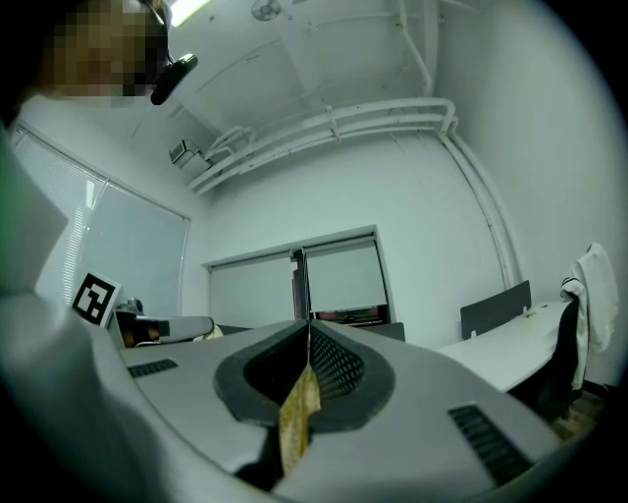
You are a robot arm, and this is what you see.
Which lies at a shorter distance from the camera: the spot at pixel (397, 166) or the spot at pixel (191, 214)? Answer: the spot at pixel (397, 166)
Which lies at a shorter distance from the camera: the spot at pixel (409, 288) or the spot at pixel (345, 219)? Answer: the spot at pixel (409, 288)
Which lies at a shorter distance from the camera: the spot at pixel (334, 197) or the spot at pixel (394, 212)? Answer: the spot at pixel (394, 212)
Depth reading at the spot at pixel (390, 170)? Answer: roughly 1.24 m
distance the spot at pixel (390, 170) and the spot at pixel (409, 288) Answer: roughly 1.08 m
